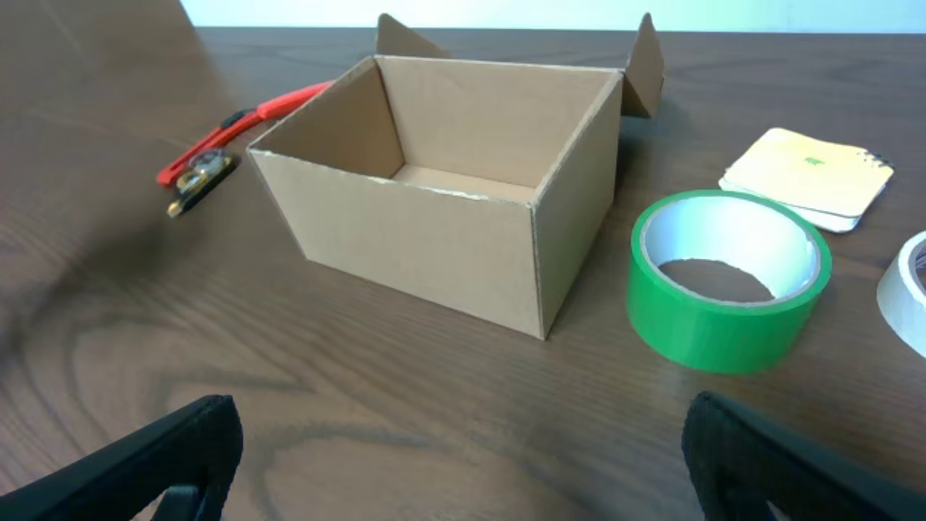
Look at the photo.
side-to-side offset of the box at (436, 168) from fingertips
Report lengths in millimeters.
22mm left
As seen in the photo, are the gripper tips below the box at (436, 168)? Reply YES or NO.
YES
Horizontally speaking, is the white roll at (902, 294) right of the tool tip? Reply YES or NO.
YES
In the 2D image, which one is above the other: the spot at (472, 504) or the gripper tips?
the gripper tips
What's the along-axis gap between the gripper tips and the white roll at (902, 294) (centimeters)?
~13.0cm
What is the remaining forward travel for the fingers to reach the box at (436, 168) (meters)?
~0.326m
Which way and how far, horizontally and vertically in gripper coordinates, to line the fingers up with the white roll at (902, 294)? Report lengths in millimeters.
216mm right, then 39mm down
